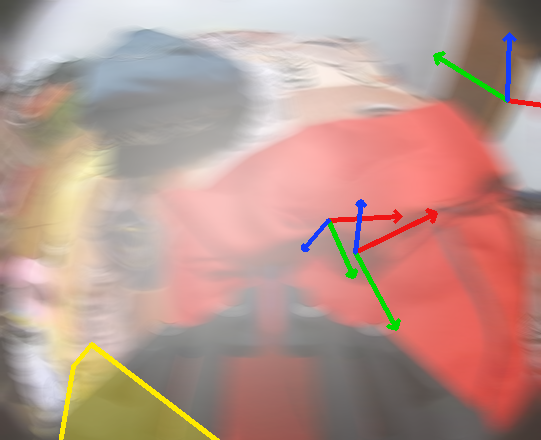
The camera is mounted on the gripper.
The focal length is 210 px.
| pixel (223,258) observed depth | 16 cm |
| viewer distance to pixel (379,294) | 14 cm |
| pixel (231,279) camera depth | 18 cm |
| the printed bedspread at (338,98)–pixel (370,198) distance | 24 cm |
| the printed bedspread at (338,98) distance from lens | 28 cm |
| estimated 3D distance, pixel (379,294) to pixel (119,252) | 31 cm |
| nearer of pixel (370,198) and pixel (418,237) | pixel (370,198) |
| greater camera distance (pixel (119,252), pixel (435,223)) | pixel (119,252) |
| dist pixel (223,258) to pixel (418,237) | 17 cm |
